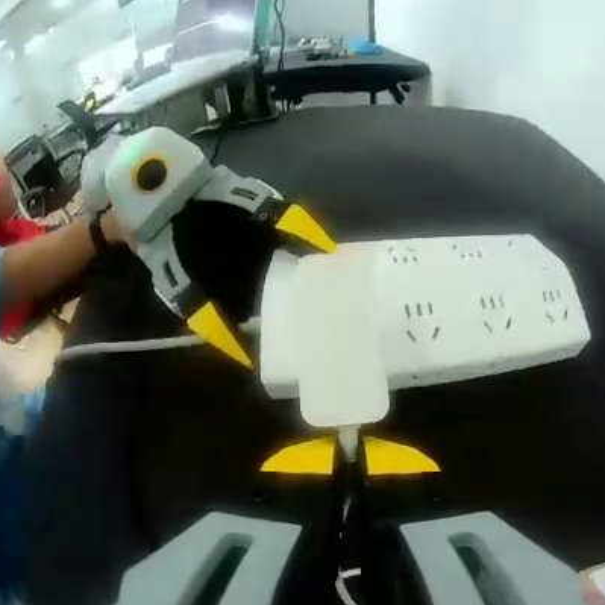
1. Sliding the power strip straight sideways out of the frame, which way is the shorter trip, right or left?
right
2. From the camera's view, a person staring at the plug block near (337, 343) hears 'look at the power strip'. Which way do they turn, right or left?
right
